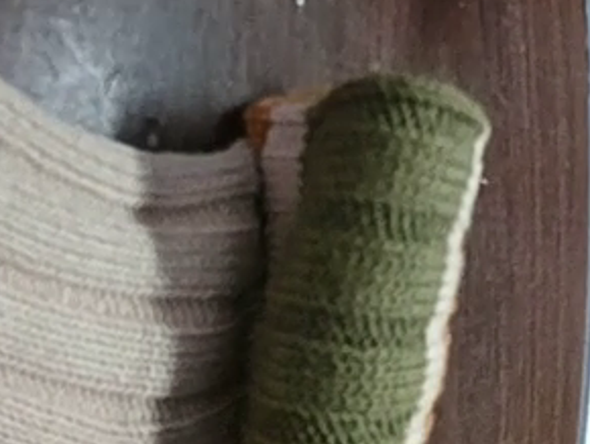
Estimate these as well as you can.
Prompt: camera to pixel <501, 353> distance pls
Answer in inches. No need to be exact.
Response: 6 inches

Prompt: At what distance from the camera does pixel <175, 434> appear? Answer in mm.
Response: 85 millimetres

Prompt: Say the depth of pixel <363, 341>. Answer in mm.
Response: 74 millimetres

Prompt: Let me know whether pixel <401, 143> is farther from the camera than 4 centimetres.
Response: yes

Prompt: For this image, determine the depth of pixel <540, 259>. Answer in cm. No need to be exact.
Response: 17 centimetres

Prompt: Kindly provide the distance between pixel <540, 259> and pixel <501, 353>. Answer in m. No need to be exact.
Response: 0.03 metres

